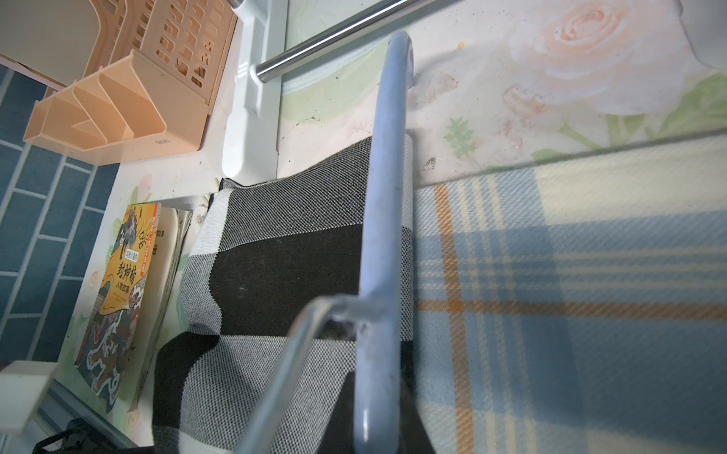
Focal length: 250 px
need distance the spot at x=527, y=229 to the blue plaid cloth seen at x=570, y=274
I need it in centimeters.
3.1
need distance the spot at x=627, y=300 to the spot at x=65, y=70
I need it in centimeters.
65.6
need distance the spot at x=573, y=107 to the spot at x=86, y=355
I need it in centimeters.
61.5
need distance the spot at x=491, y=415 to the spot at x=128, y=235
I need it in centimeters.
48.7
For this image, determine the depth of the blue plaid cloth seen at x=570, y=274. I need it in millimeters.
142
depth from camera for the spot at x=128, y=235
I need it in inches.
14.7
